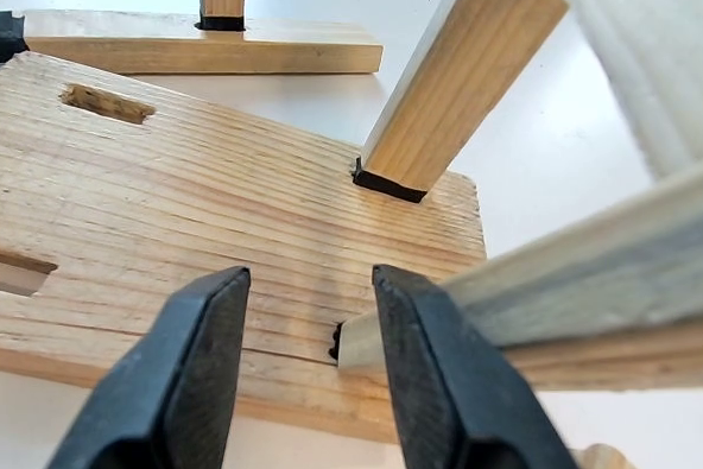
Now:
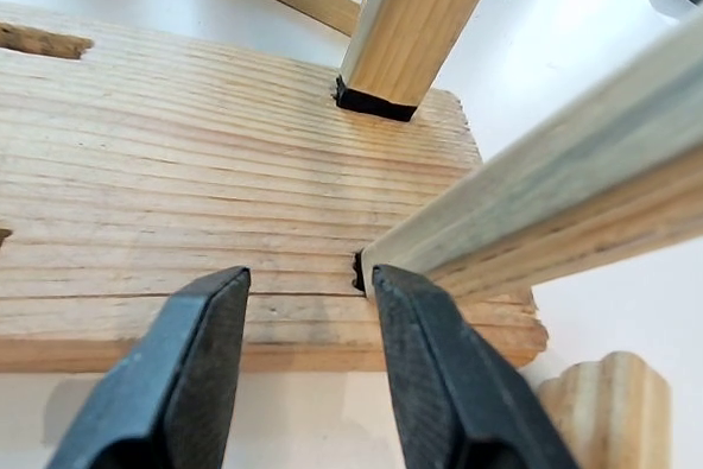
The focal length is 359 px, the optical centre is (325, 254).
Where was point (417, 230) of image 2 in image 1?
hidden
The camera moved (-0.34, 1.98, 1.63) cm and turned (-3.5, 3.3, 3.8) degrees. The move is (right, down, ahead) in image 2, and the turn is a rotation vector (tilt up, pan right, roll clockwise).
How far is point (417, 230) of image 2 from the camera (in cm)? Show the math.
Match in image 1: hidden, so can't triangulate
Estimated depth: about 9.9 cm
